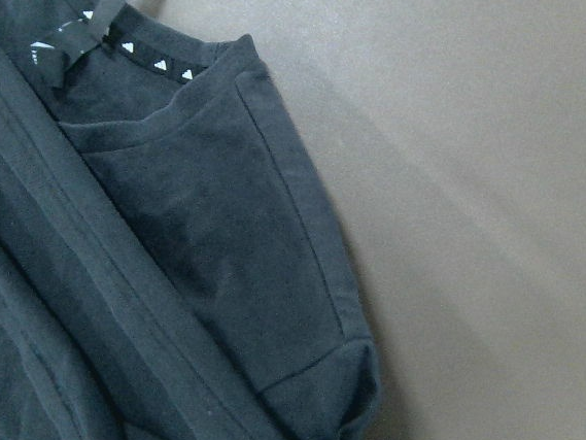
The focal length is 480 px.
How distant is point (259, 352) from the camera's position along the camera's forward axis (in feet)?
0.689

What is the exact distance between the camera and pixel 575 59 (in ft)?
0.643

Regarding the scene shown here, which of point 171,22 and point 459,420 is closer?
point 459,420

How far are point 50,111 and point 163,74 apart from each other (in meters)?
0.069

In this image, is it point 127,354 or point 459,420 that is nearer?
point 459,420

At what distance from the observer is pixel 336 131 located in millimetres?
219

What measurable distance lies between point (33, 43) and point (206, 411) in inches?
8.75

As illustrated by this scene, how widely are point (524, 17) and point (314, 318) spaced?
158 millimetres

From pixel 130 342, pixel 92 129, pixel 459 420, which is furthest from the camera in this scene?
pixel 92 129

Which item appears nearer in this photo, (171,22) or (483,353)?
(483,353)

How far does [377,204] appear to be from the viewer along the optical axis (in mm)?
211

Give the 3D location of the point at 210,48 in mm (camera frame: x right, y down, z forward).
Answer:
(-42, -86, 239)

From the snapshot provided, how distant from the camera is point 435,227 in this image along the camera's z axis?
203 mm

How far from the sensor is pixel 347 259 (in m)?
0.209

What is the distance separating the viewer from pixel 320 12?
22.8 centimetres

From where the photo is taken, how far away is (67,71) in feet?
0.859

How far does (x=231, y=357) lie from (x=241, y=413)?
24 millimetres

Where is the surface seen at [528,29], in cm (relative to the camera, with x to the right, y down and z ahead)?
(10.1, -8.2, 20.2)

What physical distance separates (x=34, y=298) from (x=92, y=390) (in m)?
0.057

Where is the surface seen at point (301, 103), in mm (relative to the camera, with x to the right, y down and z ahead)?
(4, -55, 225)

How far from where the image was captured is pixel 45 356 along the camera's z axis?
229 millimetres

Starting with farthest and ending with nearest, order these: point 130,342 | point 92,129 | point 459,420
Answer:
point 92,129 → point 130,342 → point 459,420

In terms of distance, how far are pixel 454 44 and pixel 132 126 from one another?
16.0 centimetres
